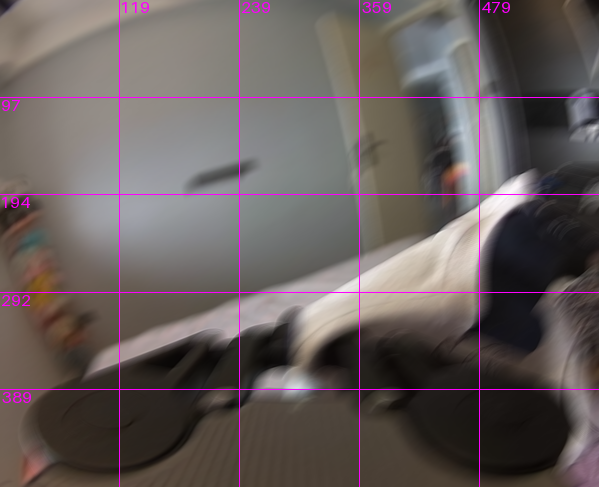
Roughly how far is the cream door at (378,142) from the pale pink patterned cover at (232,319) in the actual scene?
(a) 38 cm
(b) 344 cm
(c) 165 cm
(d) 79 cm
c
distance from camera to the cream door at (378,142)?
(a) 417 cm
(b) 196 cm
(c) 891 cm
b
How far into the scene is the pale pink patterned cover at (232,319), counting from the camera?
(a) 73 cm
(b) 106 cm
b
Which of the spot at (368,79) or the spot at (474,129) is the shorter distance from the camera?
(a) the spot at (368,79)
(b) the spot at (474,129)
a
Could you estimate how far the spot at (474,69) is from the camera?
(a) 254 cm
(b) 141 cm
b
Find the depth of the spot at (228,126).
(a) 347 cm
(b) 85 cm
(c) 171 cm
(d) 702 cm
c
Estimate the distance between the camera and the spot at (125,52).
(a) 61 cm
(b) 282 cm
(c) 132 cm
c
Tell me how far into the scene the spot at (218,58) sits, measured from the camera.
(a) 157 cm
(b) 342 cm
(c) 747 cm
a
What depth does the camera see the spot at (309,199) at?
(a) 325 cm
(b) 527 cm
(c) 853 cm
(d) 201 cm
d
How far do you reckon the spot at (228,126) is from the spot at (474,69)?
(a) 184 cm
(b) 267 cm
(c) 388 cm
a
